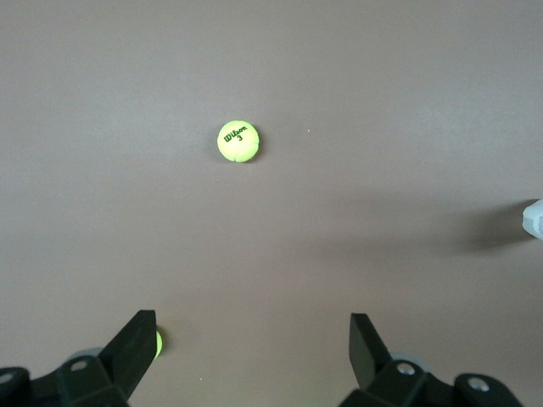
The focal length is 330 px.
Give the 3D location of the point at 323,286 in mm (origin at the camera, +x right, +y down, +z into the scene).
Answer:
(94, 150, 624)

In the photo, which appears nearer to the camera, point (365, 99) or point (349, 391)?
point (365, 99)

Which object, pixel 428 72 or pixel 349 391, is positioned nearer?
pixel 428 72

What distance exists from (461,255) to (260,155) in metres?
0.419

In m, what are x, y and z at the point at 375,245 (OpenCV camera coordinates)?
(0.188, 0.071, 0.610)

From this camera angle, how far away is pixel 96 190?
1.982ft

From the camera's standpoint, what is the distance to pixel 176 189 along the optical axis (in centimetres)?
60.1

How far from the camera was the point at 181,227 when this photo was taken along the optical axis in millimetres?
612

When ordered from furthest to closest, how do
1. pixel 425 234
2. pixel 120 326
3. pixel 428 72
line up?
pixel 120 326, pixel 425 234, pixel 428 72

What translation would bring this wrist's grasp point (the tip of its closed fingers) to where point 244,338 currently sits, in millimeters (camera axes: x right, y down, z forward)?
(-47, 196, 478)

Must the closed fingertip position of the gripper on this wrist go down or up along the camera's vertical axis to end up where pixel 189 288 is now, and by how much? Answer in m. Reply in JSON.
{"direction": "down", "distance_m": 0.094}

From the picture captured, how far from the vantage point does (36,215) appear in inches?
24.15

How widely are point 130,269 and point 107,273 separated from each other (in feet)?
0.152

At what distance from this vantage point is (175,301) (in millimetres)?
634

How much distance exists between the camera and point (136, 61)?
569mm

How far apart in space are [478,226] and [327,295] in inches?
12.11

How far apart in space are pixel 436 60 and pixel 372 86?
0.385 ft

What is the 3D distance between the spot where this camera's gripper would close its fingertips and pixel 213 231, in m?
0.460

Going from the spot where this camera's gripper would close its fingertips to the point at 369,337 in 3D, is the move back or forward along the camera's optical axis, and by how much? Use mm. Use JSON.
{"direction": "back", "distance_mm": 39}

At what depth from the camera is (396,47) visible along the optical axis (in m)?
0.557

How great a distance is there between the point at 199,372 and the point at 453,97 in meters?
0.703

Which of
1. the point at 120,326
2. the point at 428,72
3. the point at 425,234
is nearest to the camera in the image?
the point at 428,72

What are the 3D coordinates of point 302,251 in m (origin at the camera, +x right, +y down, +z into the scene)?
(0.053, 0.083, 0.614)

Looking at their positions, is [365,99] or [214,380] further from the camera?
[214,380]

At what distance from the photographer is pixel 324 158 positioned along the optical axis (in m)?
0.588

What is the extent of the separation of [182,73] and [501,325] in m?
0.757

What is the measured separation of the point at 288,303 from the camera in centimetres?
63.0
